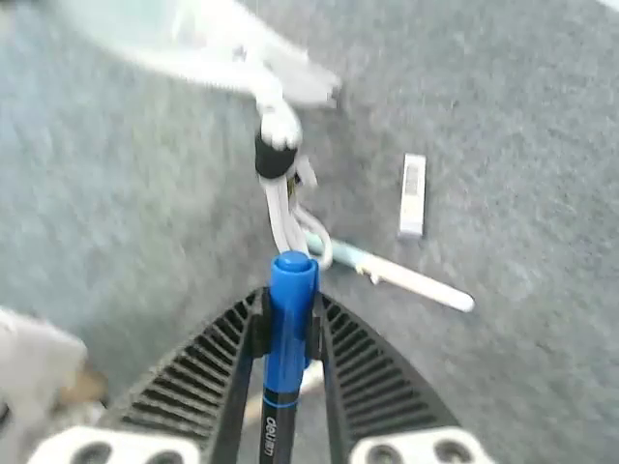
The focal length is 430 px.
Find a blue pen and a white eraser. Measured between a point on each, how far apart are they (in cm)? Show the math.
Blue pen: at (293, 285), depth ≈ 12.1 cm
White eraser: at (413, 181), depth ≈ 32.3 cm
Difference in the image plane ≈ 9.4 cm
Depth difference = 32.3 − 12.1 = 20.2 cm
Straight-line distance = √(difference in the image plane² + depth difference²) = √(9.4² + 20.2²) = 22.3 cm
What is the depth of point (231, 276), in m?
0.307
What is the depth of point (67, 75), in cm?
36.7
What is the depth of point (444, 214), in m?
0.318
